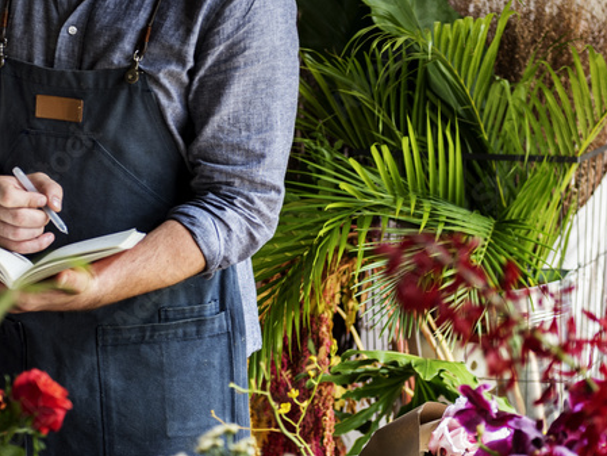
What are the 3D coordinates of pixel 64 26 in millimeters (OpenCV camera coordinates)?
(-368, -310, 1740)

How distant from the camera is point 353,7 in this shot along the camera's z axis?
2437 millimetres

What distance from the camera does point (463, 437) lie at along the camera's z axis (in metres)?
1.35

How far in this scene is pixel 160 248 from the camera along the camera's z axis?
1.61 meters

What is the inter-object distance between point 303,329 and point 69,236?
0.79 m

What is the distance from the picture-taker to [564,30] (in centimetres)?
258

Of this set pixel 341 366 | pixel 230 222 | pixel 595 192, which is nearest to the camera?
pixel 230 222

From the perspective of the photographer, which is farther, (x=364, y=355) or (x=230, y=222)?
(x=364, y=355)

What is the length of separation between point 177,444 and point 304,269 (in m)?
0.57

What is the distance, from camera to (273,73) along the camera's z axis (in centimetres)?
171

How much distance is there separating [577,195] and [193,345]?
3.48 ft

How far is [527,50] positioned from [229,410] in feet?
3.99

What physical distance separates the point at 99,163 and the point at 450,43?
81 centimetres

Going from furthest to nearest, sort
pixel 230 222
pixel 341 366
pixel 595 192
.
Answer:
pixel 595 192 > pixel 341 366 > pixel 230 222

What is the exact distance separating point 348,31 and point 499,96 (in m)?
0.38

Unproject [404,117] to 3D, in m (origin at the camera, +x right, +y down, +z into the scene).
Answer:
(0.21, -0.23, 2.30)

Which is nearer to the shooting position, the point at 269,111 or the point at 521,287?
the point at 269,111

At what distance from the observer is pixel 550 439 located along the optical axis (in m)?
0.78

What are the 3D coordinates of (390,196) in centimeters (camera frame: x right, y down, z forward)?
(16, -6, 211)

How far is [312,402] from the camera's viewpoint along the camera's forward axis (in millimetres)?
2353

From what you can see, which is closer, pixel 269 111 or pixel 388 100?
pixel 269 111

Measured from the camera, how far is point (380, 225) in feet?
7.48

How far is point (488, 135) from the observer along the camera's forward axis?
227 centimetres
